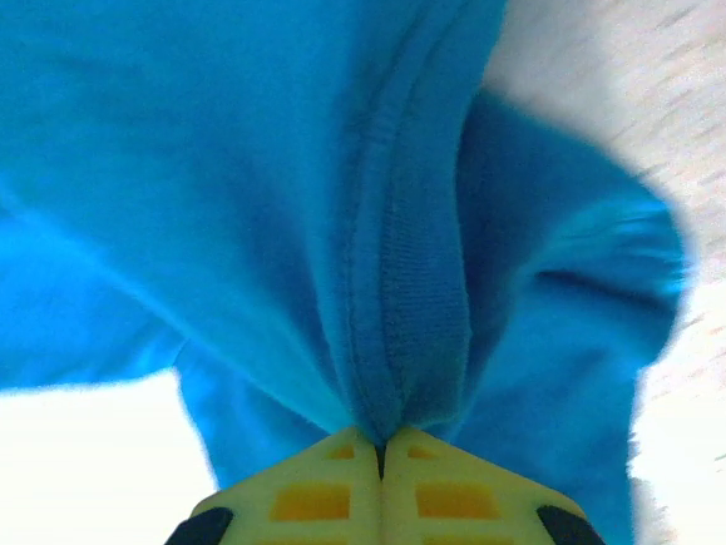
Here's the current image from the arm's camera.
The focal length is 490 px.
Estimate depth: pixel (406,99). In cm, please. No need to be exact.
13 cm.

How far from the camera would you say pixel (589,249) is in cm? No need to be exact.
16 cm.

What depth would a depth sensor at the camera report for pixel (606,476) in cm? No need to be exact.
17 cm.

How far into the scene is pixel (544,103), counting from the camera in cm? No need to be exact.
16 cm.

Give me the range from the camera to pixel (631,124). In cm, please. No need to be exact.
15 cm.

How far off is pixel (680,320) from whoever took this picture in cm? No need to be exact.
15 cm.

